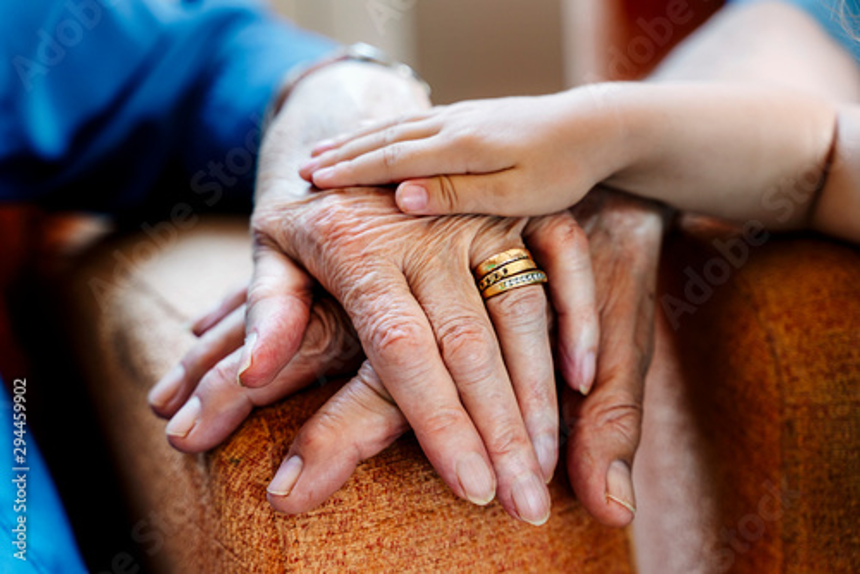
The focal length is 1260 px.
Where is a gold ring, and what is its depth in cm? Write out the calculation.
Position in the image: (515, 282)
Opposite edges: (482, 293), (546, 274)
Apparent size = √((546 - 482)² + (293 - 274)²) = 67 px
Real size ≈ 2.1 cm
Distance = focal length × real size / apparent size = 1260 × 2.1 / 67 = 39.5 cm
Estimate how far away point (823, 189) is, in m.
0.433
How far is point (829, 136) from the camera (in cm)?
43.0
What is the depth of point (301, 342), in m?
0.399
